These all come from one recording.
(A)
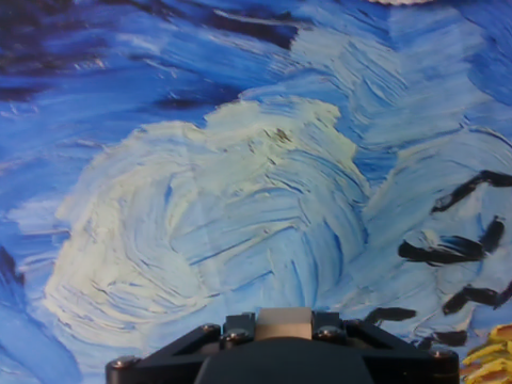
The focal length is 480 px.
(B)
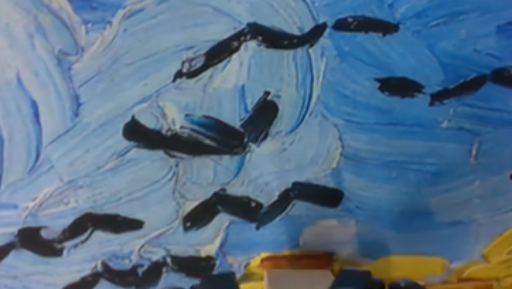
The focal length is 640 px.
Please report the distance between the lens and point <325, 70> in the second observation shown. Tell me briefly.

Close to 28.2 centimeters.

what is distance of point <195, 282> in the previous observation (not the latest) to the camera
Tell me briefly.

Depth: 32.6 centimeters.

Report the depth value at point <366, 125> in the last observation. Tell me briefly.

Roughly 28.3 centimeters.

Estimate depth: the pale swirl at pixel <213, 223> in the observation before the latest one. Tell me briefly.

Roughly 32.3 centimeters from the viewpoint.

